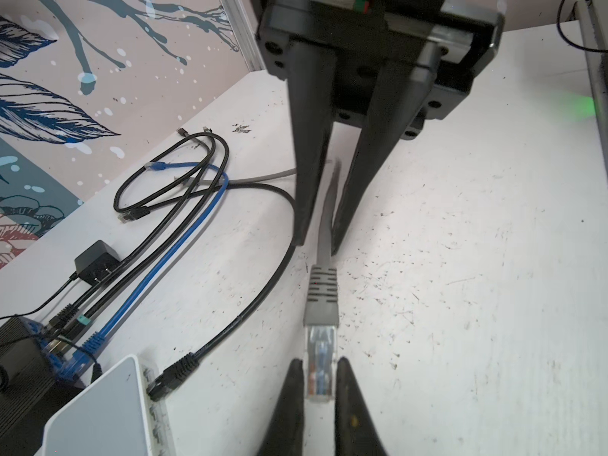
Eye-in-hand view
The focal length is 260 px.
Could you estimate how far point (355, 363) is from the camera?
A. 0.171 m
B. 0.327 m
A
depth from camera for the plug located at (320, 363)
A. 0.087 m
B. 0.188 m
A
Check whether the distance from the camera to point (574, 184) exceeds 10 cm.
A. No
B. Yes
B
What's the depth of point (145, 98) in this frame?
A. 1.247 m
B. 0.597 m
B
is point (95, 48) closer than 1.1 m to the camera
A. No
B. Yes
B
